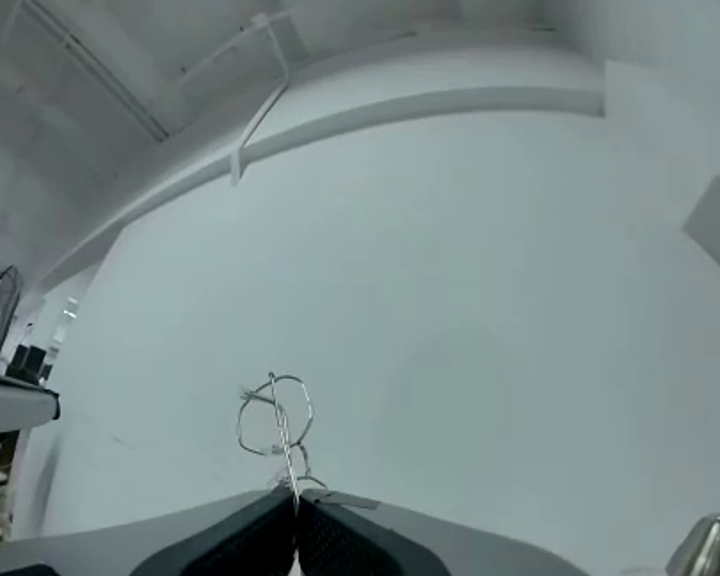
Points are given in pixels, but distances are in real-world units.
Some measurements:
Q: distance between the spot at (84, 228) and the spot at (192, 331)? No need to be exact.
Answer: As the crow flies, the spot at (84, 228) to the spot at (192, 331) is 95 inches.
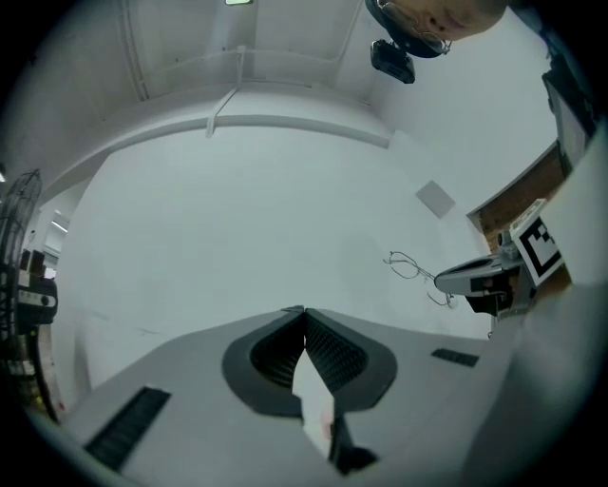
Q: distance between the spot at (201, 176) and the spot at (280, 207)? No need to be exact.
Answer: As the crow flies, the spot at (201, 176) to the spot at (280, 207) is 15 inches.
